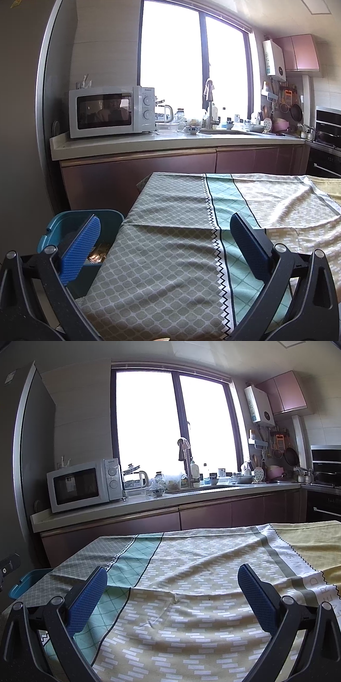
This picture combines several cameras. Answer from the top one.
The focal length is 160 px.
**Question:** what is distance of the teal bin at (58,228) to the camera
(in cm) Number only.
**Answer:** 31.4

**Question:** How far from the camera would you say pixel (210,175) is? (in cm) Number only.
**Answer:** 48.9

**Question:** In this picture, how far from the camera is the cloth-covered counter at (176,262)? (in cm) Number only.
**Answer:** 19.0

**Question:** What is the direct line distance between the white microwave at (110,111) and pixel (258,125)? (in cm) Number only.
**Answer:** 141.6

